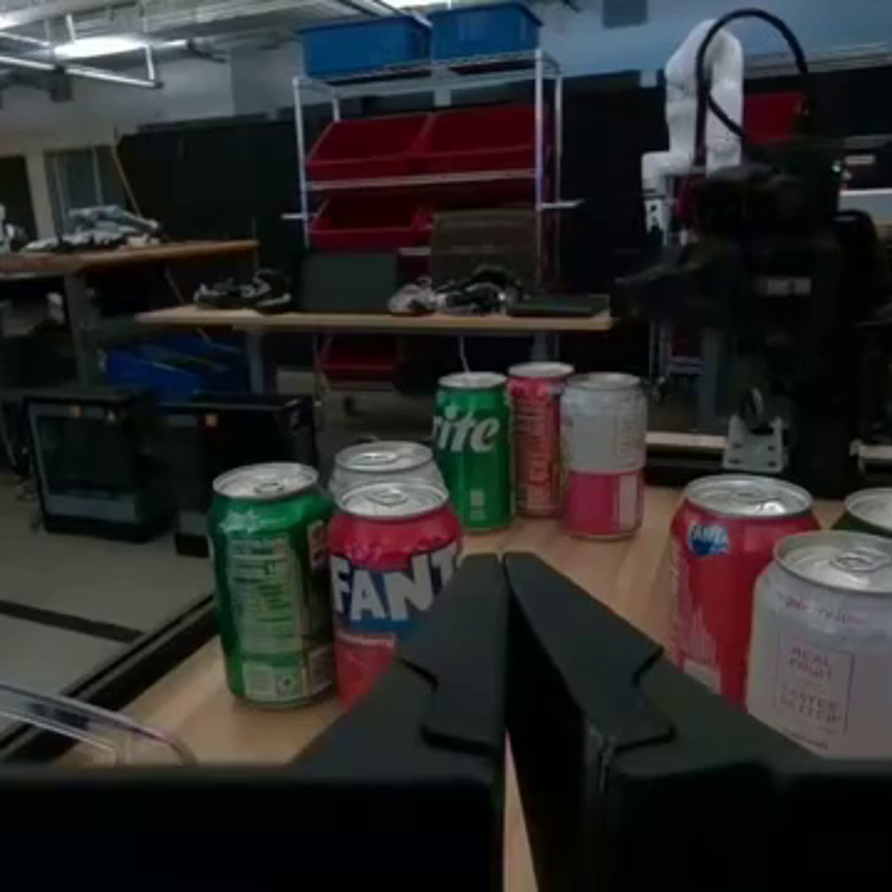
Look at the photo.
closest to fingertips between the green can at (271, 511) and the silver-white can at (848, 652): the silver-white can
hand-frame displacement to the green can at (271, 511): left by 0.082 m / down by 0.104 m / forward by 0.262 m
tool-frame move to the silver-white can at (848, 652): right by 0.133 m / down by 0.097 m / forward by 0.131 m
